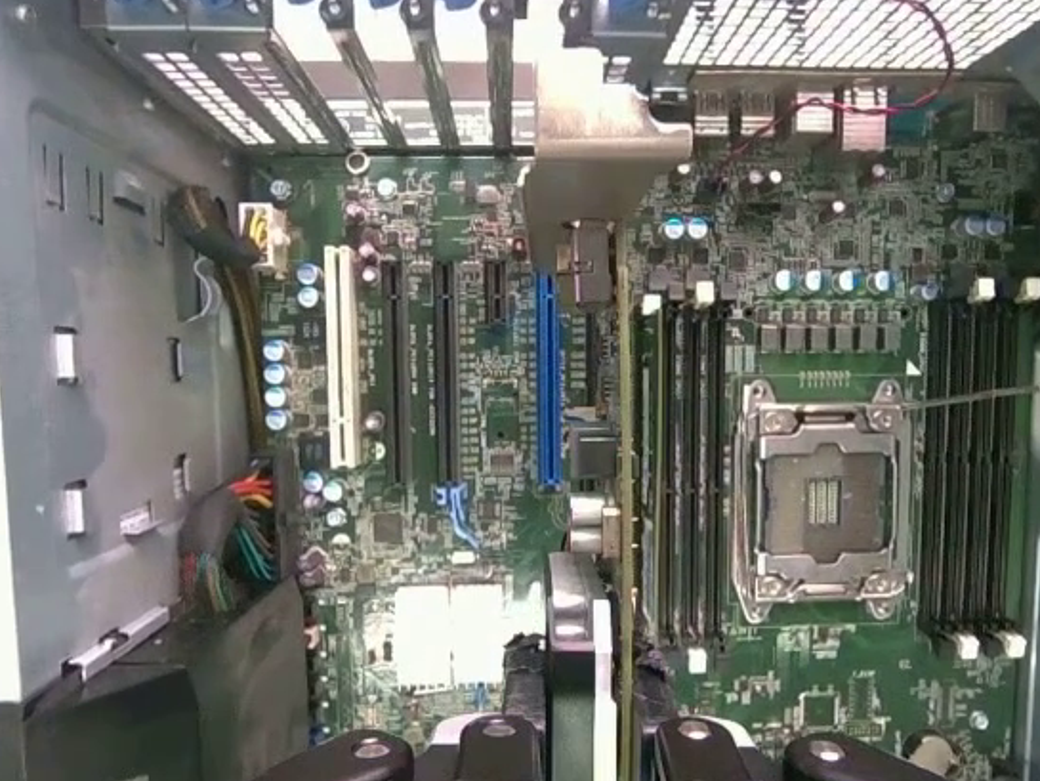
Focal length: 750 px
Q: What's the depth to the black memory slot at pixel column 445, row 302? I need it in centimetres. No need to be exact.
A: 30 centimetres.
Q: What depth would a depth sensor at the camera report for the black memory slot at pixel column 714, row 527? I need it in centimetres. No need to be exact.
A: 31 centimetres.
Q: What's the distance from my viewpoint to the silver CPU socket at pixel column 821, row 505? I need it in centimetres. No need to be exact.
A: 32 centimetres.
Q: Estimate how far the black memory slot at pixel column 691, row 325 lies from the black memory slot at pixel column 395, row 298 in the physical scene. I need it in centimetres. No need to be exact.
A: 12 centimetres.
